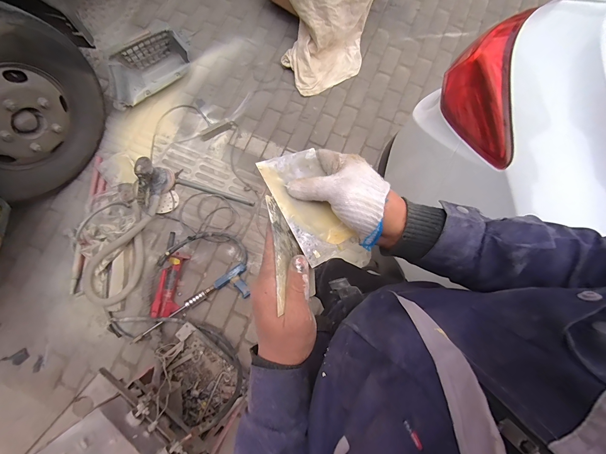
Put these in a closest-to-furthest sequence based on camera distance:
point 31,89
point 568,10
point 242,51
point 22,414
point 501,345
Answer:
point 501,345 → point 568,10 → point 31,89 → point 22,414 → point 242,51

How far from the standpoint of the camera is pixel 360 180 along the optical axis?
1.028ft

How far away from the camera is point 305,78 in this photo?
1620 mm

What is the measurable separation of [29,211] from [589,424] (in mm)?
1988

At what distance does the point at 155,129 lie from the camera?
1.573 metres

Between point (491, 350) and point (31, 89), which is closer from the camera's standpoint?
point (491, 350)

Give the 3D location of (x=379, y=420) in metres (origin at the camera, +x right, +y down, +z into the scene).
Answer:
(0.062, 0.158, 0.233)

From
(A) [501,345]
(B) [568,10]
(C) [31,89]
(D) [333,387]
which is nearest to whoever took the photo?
(A) [501,345]

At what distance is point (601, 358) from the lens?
0.163m

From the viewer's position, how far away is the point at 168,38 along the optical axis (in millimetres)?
1571

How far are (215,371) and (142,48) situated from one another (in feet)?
5.570

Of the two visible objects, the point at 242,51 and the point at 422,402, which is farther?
the point at 242,51

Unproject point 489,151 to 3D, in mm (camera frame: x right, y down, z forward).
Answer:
(327, -133, 500)

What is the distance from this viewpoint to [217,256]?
1.413 metres

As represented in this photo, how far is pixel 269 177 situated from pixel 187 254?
1.225 meters

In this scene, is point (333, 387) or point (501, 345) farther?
point (333, 387)

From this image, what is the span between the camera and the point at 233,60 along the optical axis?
1.639 metres

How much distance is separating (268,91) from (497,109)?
4.504ft

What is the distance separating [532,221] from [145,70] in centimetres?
193.4

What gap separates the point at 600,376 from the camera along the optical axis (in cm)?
15.0

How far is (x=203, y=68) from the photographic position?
1622 millimetres

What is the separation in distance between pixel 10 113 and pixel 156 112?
24.55 inches

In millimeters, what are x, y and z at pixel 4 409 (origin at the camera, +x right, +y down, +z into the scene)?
(-1319, 809, 1258)
